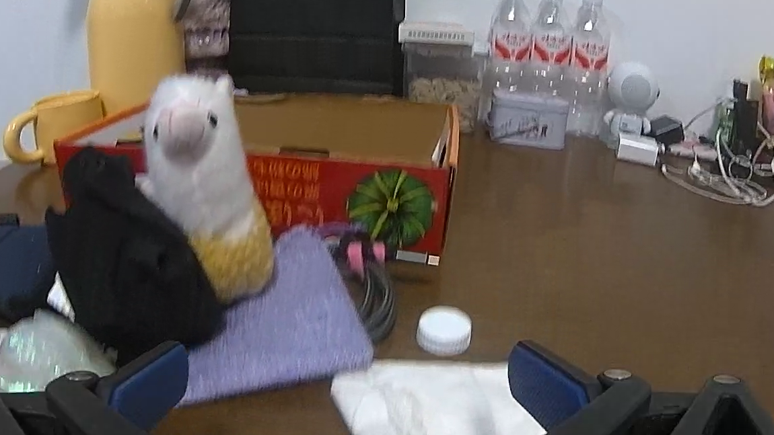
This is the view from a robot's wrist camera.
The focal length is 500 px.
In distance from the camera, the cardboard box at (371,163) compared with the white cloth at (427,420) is farther.
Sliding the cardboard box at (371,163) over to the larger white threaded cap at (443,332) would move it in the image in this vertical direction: down.
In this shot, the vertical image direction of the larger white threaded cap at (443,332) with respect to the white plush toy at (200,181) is down.
